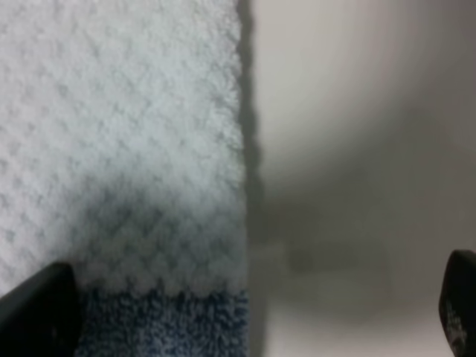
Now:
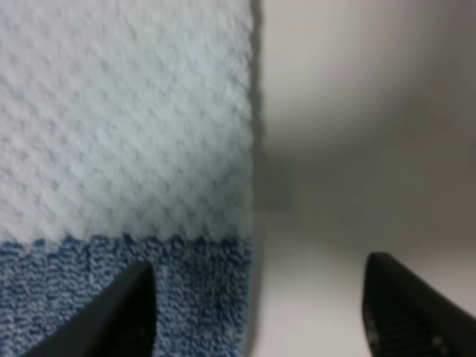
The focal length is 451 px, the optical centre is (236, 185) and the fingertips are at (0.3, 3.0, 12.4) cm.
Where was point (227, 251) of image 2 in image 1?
[213, 311]
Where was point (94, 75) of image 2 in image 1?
[50, 101]
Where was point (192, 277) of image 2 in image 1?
[174, 341]
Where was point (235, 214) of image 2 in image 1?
[223, 264]
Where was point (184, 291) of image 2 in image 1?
out of view
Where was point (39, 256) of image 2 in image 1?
out of view
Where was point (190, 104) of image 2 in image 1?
[167, 132]
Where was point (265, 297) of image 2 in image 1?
out of view
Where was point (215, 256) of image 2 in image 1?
[201, 316]
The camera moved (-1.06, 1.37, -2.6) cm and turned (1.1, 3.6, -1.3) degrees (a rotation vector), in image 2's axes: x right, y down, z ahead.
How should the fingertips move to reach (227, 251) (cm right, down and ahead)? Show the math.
In image 1: (213, 311)
Lens distortion: small
With the camera's turn undone = (213, 311) rotated by (-1.1, -3.6, 1.3) degrees = (181, 320)
Disparity in y = 320 − 251 = 69 px
Pixels from centre = 320 − 185 = 135 px
Depth = (focal length × move down − pixels from centre × move ahead) / disparity = (451 × 1.37 − 135 × (-2.6)) / 69 = (617.87 − (-351)) / 69 = 968.87 / 69 = 14.0 cm
Right of the camera = (x − centre x) × depth / focal length = (227 − 236) × 14.0 / 451 = -0.3 cm
Down from the camera = (y − centre y) × depth / focal length = (251 − 185) × 14.0 / 451 = 2.0 cm
From the fingertips = (right, down, depth) − fingertips = (-0.3, 2.0, 14.0) − (0.3, 3.0, 12.4) = (-0.6, -1.0, 1.6) cm
Between the fingers? no
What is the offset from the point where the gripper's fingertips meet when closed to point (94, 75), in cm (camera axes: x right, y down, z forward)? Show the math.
In image 1: (50, 101)
Lens distortion: small
With the camera's turn undone = (50, 101) rotated by (-1.1, -3.6, 1.3) degrees = (19, 103)
Disparity in x = 19 − 94 = -75 px
Pixels from centre = 19 − 236 = -217 px
Depth = (focal length × move right − pixels from centre × move ahead) / disparity = (451 × (-1.06) − (-217) × (-2.6)) / (-75) = (-478.06 − 564.2) / (-75) = -1042.26 / (-75) = 13.9 cm
Right of the camera = (x − centre x) × depth / focal length = (94 − 236) × 13.9 / 451 = -4.4 cm
Down from the camera = (y − centre y) × depth / focal length = (75 − 185) × 13.9 / 451 = -3.4 cm
From the fingertips = (right, down, depth) − fingertips = (-4.4, -3.4, 13.9) − (0.3, 3.0, 12.4) = (-4.7, -6.4, 1.5) cm
Between the fingers? no
